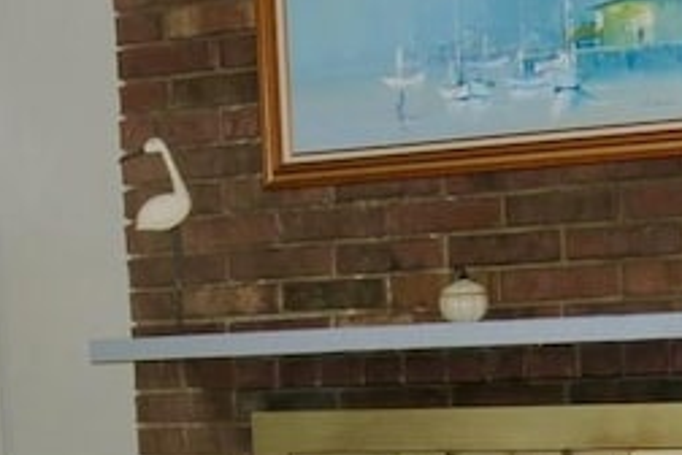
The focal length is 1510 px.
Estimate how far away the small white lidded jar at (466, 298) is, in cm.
283.2
